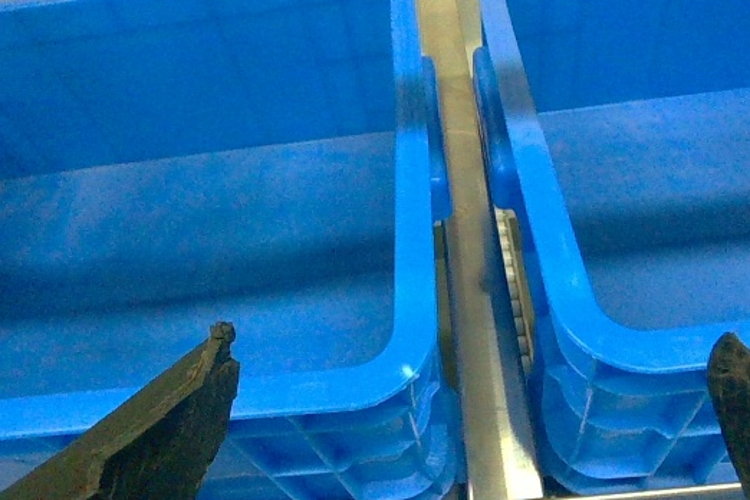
Measured from the camera, the large deep bright-blue plastic crate located at (671,62) is 46.5 cm away.
The horizontal offset in the image from the tool tip to the large deep bright-blue plastic crate located at (671,62) is 18.9 cm right.
